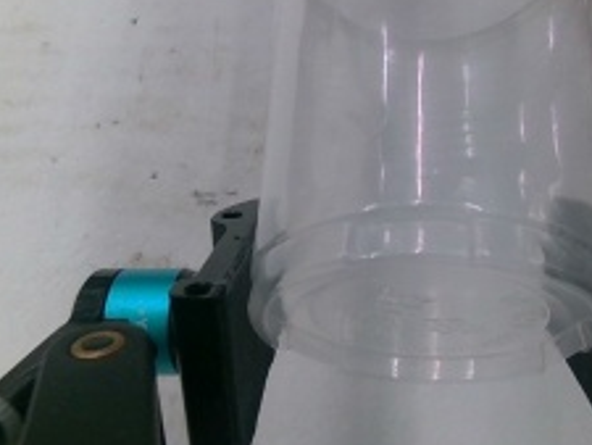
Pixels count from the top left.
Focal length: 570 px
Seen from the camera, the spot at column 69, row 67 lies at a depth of 236 millimetres.
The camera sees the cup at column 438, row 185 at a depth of 75 millimetres.
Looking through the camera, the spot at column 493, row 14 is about 80 millimetres away.
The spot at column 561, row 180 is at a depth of 77 millimetres.
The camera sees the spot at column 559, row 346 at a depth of 83 millimetres.
